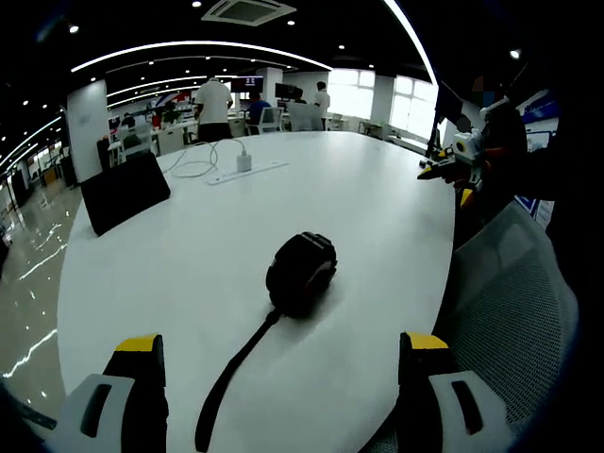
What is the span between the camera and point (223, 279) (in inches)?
10.46

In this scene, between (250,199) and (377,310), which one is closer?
(377,310)

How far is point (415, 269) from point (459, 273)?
13.9 cm

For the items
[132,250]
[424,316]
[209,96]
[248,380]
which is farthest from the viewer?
[209,96]

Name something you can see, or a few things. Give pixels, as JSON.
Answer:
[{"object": "grey mesh chair", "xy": [510, 302]}]

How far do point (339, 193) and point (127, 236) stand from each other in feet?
1.700

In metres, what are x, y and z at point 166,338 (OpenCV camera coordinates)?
(-0.149, 0.118, 0.185)

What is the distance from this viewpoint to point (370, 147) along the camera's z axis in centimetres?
117.8

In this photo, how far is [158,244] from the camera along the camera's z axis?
12.12 inches

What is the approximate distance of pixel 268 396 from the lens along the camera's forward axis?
15.2 cm

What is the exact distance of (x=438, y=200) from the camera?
1.910ft

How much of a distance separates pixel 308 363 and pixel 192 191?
48.4 centimetres

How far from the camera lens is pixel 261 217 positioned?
0.394 metres

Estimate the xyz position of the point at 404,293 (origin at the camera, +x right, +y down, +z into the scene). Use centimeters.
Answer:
(17.2, 8.2, 26.1)

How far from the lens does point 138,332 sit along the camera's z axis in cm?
17.9

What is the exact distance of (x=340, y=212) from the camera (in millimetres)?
429

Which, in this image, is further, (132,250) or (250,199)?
(250,199)

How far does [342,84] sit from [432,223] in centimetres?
625.0
